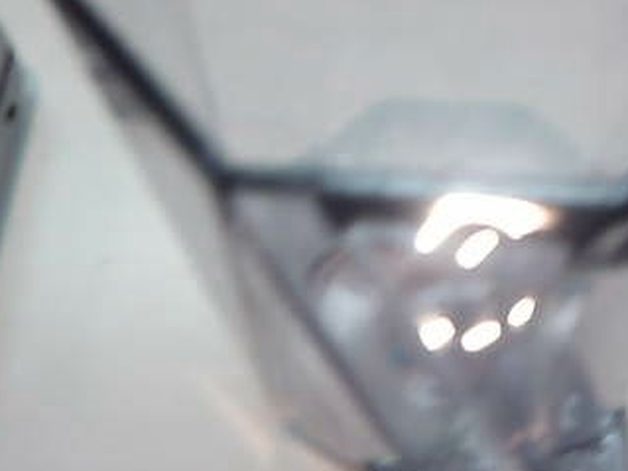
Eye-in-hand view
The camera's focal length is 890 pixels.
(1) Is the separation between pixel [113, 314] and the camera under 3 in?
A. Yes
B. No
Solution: B
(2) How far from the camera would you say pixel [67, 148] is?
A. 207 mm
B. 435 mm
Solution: A
